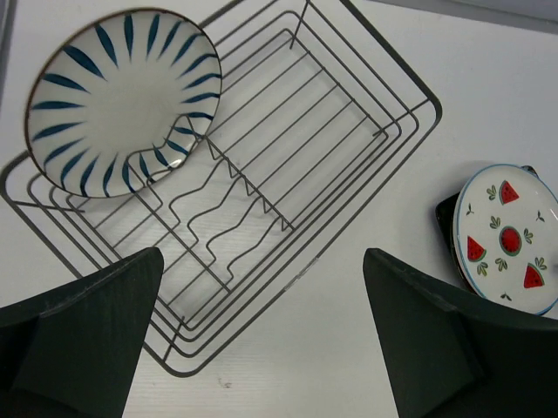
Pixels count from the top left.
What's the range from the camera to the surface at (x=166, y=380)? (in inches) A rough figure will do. It's about 16 inches away.
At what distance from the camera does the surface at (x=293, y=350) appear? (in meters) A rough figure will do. 0.42 meters, roughly.
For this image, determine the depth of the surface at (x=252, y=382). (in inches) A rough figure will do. About 16 inches from the camera.
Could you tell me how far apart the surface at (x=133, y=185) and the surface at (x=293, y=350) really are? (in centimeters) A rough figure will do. roughly 28 centimeters
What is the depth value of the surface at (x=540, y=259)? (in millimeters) It's about 471 millimeters away.
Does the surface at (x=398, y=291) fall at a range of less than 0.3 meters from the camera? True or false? true
